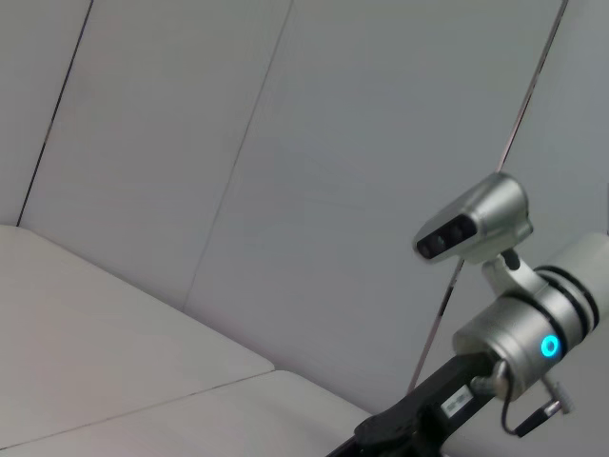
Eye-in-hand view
- What's the distance to the spot at (x=599, y=38) from the camera position? I need it in centimeters. No need to be exact. Format: JSON
- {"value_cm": 67}
- What's the distance to the spot at (x=599, y=109) from the camera position? I need it in centimeters. No need to be exact. Format: JSON
- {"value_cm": 66}
- What's the distance to the spot at (x=187, y=14) from the camera position? I need it in centimeters. No need to be exact. Format: JSON
- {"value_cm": 91}
- What's the distance to the spot at (x=55, y=226) from the camera position? I need it in centimeters. No need to be exact. Format: JSON
- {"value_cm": 101}
- What's the distance to the spot at (x=140, y=234) from the camera position? I need it in centimeters. No need to be exact. Format: JSON
- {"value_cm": 93}
- What's the distance to the spot at (x=600, y=335) from the camera position? I need it in centimeters. No need to be exact. Format: JSON
- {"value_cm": 65}
